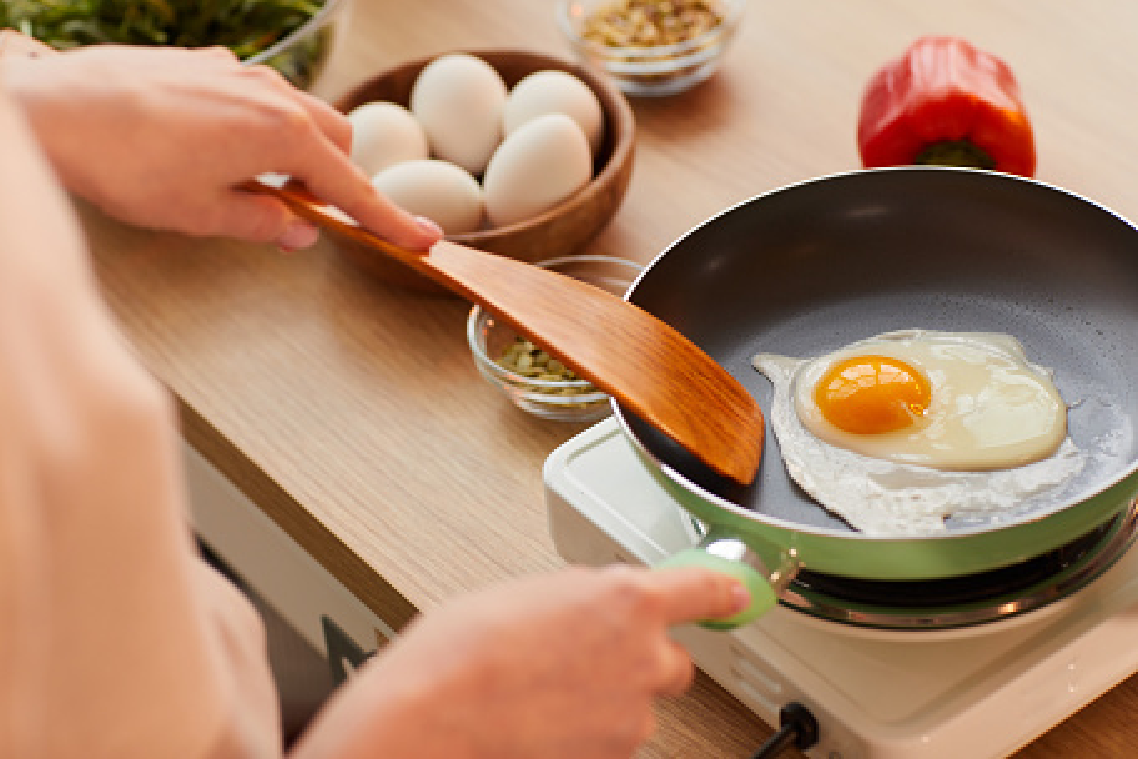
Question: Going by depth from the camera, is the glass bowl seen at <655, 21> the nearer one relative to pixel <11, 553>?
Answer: nope

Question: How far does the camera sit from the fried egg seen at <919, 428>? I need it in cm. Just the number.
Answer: 86.9

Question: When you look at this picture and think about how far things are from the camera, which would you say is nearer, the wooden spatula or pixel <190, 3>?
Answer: wooden spatula

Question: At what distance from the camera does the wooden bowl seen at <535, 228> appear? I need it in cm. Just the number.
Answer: 104.1

